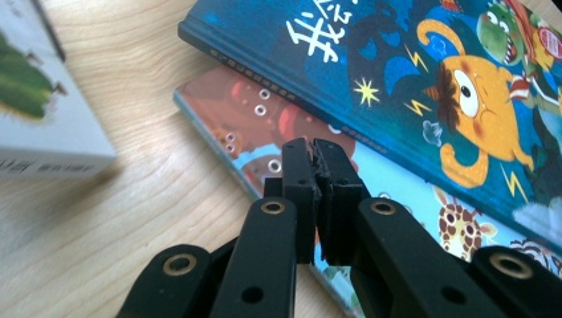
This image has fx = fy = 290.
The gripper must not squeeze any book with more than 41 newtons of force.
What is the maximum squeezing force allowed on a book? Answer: 41 newtons
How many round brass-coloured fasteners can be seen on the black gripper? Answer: Four
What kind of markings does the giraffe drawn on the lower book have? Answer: The giraffe has brown spots.
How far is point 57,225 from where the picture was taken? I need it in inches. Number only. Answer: 4.7
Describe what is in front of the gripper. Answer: Colourful illustrated books lie overlapping on a pale wooden surface, with a dark blue one on top of a lighter one. Part of a white item with a green picture on it is at the left edge. The black gripper reaches in from the bottom of the view.
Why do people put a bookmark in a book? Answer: A bookmark lets them find the page where they stopped reading.
